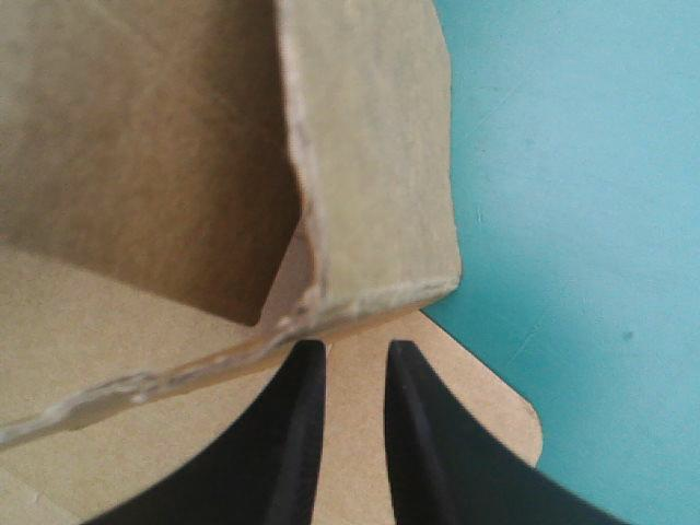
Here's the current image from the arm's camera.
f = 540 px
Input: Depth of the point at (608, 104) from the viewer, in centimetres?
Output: 23
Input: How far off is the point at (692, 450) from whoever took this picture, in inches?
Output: 8
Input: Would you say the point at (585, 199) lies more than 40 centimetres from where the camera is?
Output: No.
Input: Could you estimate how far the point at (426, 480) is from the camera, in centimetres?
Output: 7
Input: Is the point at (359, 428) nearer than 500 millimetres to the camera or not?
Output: Yes.
